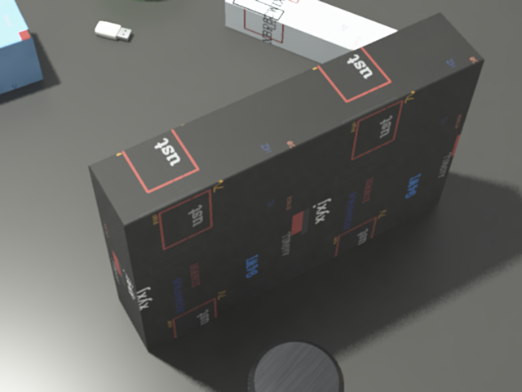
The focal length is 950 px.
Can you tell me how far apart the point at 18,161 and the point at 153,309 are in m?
0.247

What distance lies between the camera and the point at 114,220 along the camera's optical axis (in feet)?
2.121

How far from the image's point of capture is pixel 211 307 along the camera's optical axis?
786 millimetres

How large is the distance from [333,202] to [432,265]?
0.448 ft

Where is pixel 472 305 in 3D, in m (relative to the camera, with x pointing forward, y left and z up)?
(0.817, -0.183, -0.095)

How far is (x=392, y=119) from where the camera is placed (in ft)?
2.311

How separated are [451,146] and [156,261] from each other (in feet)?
0.905

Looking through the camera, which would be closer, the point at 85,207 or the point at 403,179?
the point at 403,179

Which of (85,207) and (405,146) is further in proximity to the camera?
(85,207)

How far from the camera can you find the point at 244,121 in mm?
672

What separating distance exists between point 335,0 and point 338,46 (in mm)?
104

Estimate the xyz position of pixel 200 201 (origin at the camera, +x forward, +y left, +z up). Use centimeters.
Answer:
(64.8, 4.2, -0.4)

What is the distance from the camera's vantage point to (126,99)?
936mm

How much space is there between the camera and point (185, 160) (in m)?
0.652

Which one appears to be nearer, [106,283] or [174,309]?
[174,309]

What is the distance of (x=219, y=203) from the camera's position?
26.17 inches

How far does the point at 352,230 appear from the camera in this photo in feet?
2.685
